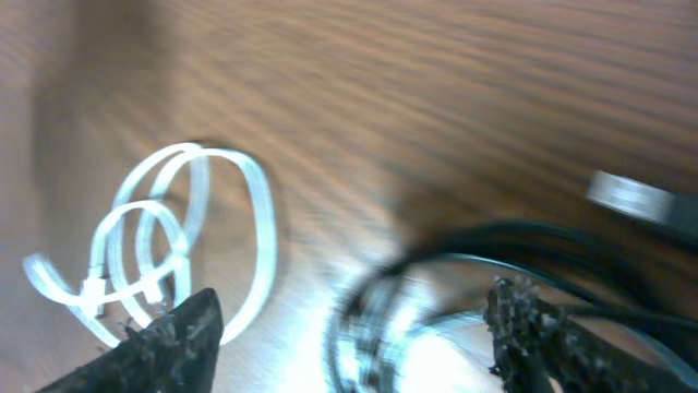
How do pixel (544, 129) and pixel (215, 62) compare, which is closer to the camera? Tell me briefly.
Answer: Pixel (544, 129), by the look of it.
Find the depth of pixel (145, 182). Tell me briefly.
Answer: Roughly 215 mm from the viewpoint.
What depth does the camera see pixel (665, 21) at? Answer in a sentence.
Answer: Its depth is about 112 mm.
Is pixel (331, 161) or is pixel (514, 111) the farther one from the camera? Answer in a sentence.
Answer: My answer is pixel (331, 161).
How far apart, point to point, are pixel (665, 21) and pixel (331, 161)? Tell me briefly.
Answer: Close to 125 mm.
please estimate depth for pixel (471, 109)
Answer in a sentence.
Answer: It's about 136 mm away.
